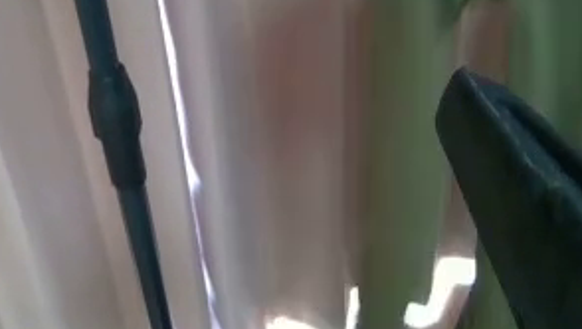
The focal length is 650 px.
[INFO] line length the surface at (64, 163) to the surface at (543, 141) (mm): 687
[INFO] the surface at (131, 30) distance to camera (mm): 703
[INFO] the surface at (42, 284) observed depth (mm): 861
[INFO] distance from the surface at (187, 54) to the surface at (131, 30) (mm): 77
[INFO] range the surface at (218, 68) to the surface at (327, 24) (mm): 141
